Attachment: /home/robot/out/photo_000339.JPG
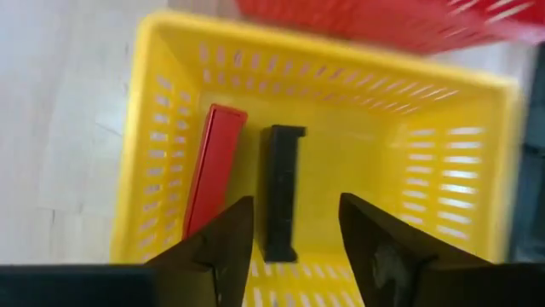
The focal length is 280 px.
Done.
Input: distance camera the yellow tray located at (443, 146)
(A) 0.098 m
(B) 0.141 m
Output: (B) 0.141 m
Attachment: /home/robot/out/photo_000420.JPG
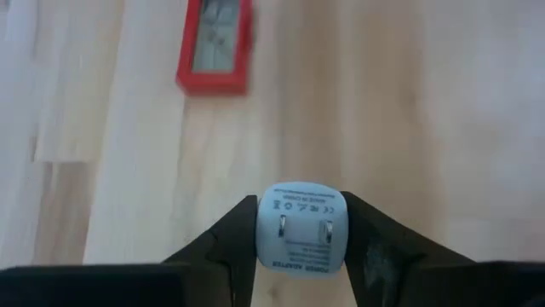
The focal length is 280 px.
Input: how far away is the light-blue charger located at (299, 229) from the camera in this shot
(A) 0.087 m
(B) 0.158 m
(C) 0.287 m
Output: (A) 0.087 m
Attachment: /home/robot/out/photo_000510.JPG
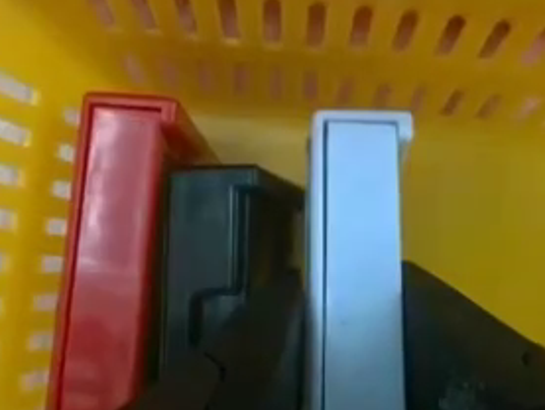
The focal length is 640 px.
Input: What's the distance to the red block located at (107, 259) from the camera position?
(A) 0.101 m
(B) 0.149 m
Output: (A) 0.101 m
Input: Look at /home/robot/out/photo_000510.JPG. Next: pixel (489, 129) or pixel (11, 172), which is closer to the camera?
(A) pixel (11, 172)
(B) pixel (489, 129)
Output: (A) pixel (11, 172)
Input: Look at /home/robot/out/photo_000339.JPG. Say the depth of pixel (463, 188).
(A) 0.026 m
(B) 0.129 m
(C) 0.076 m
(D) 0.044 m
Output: (B) 0.129 m
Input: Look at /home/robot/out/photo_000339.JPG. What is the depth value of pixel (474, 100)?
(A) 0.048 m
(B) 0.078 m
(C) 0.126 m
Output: (C) 0.126 m
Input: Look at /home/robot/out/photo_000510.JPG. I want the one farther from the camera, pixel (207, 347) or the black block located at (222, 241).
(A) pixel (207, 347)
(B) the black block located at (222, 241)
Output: (B) the black block located at (222, 241)
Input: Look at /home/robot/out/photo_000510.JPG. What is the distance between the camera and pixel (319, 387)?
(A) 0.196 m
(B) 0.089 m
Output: (B) 0.089 m
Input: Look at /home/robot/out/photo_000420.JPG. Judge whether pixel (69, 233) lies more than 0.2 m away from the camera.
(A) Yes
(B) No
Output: (B) No
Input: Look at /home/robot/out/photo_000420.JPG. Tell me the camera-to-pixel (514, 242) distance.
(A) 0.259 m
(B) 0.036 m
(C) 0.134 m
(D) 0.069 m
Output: (C) 0.134 m
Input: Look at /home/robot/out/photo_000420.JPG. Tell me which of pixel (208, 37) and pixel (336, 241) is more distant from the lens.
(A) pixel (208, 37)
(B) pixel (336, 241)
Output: (A) pixel (208, 37)
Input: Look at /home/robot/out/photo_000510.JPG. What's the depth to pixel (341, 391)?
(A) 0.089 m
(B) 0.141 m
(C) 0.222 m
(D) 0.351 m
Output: (A) 0.089 m
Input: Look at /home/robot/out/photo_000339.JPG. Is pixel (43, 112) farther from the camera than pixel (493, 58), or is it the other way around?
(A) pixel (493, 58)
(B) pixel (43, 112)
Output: (A) pixel (493, 58)
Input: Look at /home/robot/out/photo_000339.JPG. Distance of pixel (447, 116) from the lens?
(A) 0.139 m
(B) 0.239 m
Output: (A) 0.139 m
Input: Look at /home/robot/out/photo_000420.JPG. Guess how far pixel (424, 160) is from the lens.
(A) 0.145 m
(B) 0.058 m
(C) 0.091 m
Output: (A) 0.145 m
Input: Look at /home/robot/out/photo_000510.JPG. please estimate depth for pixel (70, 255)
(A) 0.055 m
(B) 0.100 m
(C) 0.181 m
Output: (B) 0.100 m
